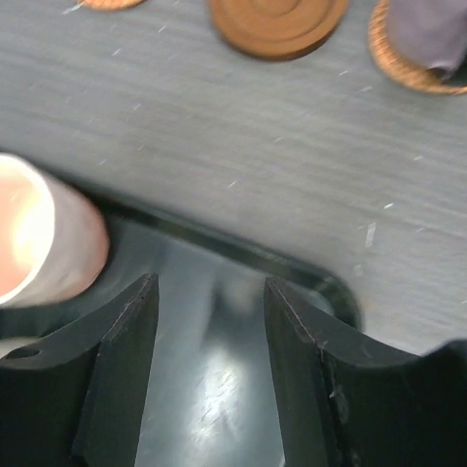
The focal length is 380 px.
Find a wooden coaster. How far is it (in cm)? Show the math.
Pixel: (269, 29)
Edge pixels: (217, 30), (334, 30)
Size in pixels = 334 − 217 = 117 px
Real size ≈ 8.9 cm
Depth = focal length × real size ÷ size in pixels = 380 × 8.9 ÷ 117 = 28.9 cm
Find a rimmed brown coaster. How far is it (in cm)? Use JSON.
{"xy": [413, 77], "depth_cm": 27.6}
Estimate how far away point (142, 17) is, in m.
0.321
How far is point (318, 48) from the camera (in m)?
0.295
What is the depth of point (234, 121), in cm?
29.6
